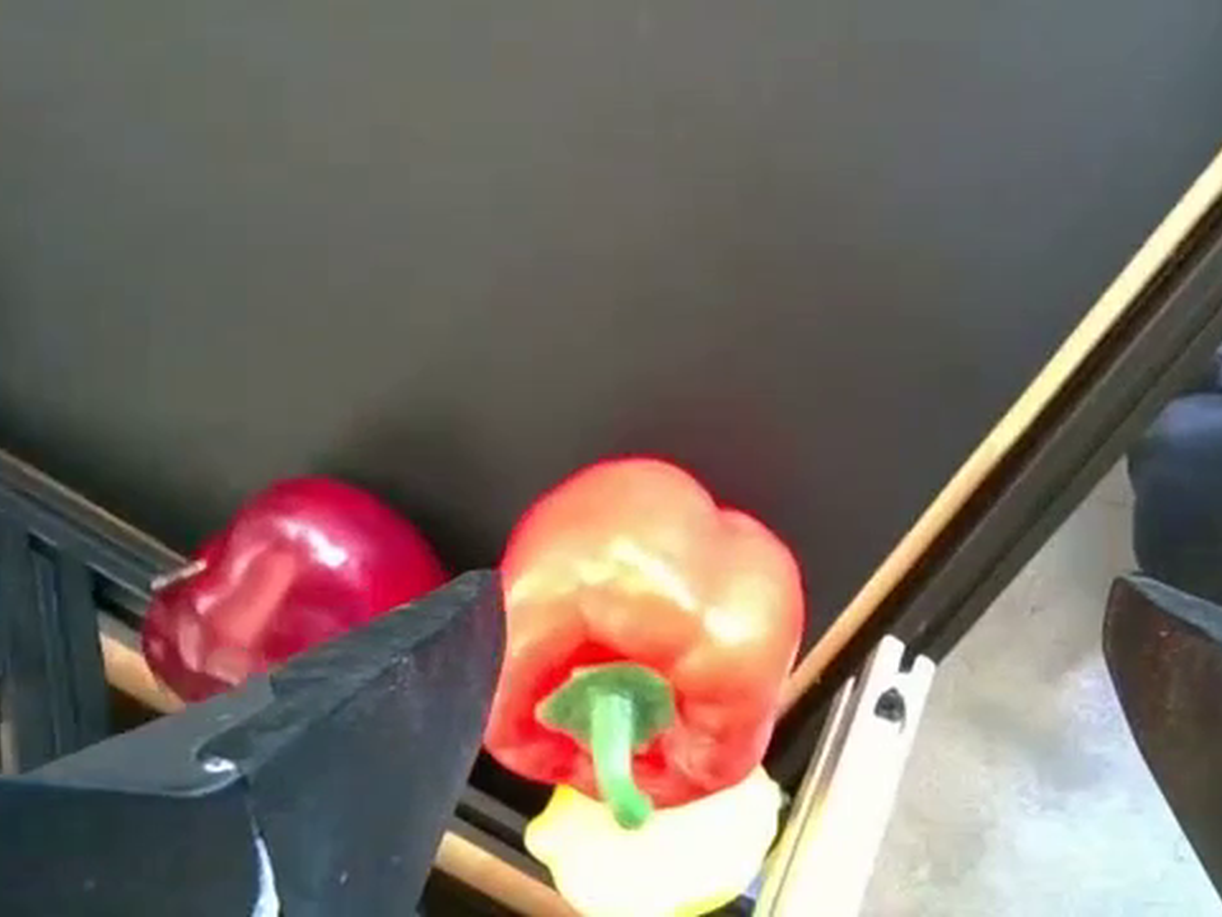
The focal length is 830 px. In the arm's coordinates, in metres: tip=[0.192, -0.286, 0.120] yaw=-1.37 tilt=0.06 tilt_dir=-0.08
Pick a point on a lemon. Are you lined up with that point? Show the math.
Lemon: pixel (642, 854)
Going straight down, the gripper lands at: (733, 410)
Gap right in the image: about -0.025 m
Gap up in the image: about -0.103 m
Image right, in the arm's axes = (cos(yaw), sin(yaw)) = (cos(-1.37), sin(-1.37)) = (0.199, -0.980)
Image up, in the arm's axes = (-sin(yaw), cos(yaw)) = (0.980, 0.199)
Move = gap right * image right + gap up * image up = -0.025 * (0.199, -0.980) + (-0.103) * (0.980, 0.199) = (-0.106, 0.004) m
Target = tip + move = (0.192, -0.286) + (-0.106, 0.004) = (0.086, -0.282) m
Length of the move = sqrt((-0.106)^2 + 0.004^2) = 0.106 m
Lined up (within 0.02 m)? 0.106 >= 0.02, so no
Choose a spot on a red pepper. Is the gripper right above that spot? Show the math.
Red pepper: pixel (642, 625)
Going straight down, the gripper lands at: (733, 410)
Gap right in the image: about -0.021 m
Gap up in the image: about -0.025 m
Image right, in the arm's axes = (cos(yaw), sin(yaw)) = (cos(-1.37), sin(-1.37)) = (0.199, -0.980)
Image up, in the arm's axes = (-sin(yaw), cos(yaw)) = (0.980, 0.199)
Move = gap right * image right + gap up * image up = -0.021 * (0.199, -0.980) + (-0.025) * (0.980, 0.199) = (-0.029, 0.016) m
Target = tip + move = (0.192, -0.286) + (-0.029, 0.016) = (0.163, -0.270) m
Length of the move = sqrt((-0.029)^2 + 0.016^2) = 0.033 m
Lined up (within 0.02 m)? 0.033 >= 0.02, so no
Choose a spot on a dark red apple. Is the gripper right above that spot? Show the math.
Dark red apple: pixel (286, 584)
Going straight down, the gripper lands at: (733, 410)
Gap right in the image: about -0.104 m
Gap up in the image: about -0.028 m
Image right, in the arm's axes = (cos(yaw), sin(yaw)) = (cos(-1.37), sin(-1.37)) = (0.199, -0.980)
Image up, in the arm's axes = (-sin(yaw), cos(yaw)) = (0.980, 0.199)
Move = gap right * image right + gap up * image up = -0.104 * (0.199, -0.980) + (-0.028) * (0.980, 0.199) = (-0.048, 0.096) m
Target = tip + move = (0.192, -0.286) + (-0.048, 0.096) = (0.144, -0.190) m
Length of the move = sqrt((-0.048)^2 + 0.096^2) = 0.107 m
Lined up (within 0.02 m)? 0.107 >= 0.02, so no
